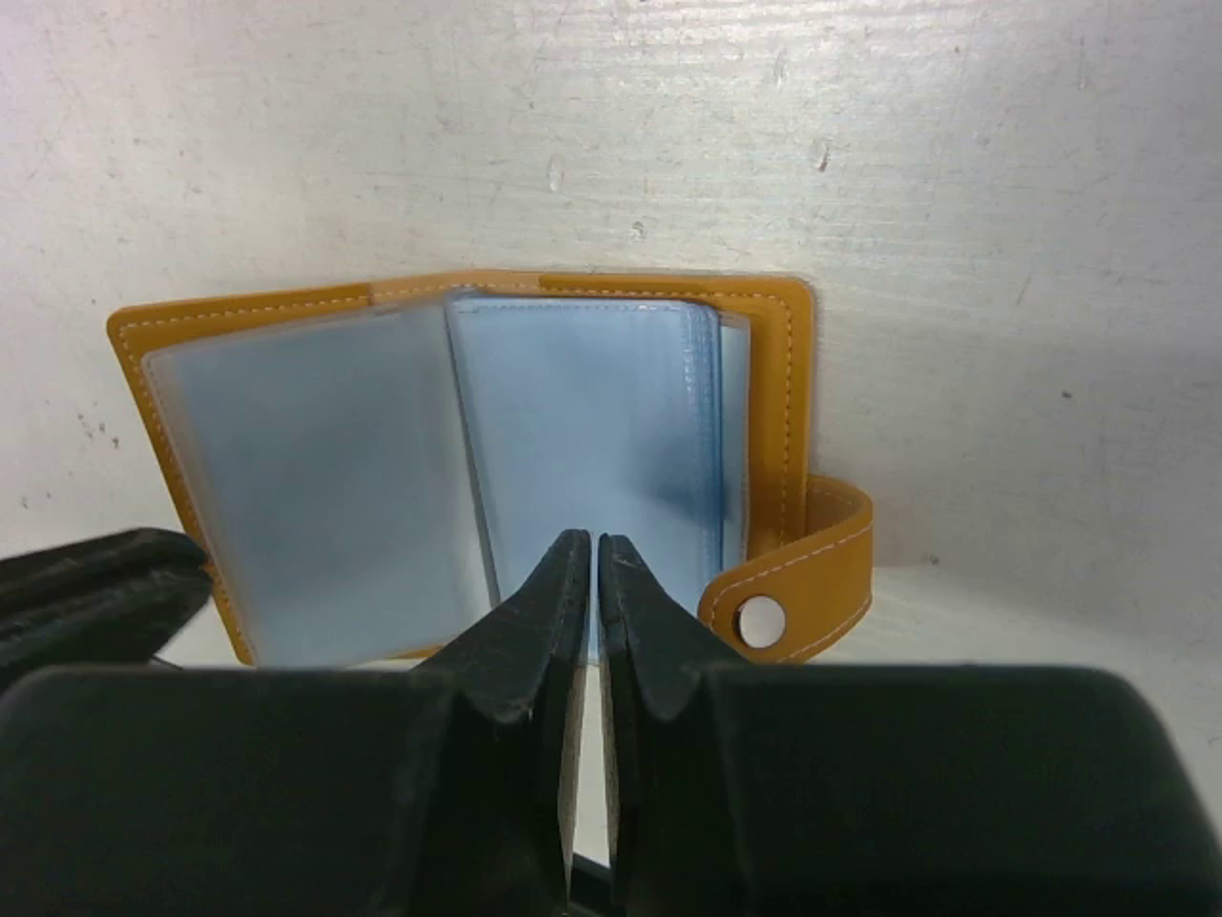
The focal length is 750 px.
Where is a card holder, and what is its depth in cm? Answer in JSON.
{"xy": [302, 409], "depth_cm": 16.9}
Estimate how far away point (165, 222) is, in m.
0.214
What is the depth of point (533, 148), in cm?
15.4
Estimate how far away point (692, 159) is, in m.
0.140
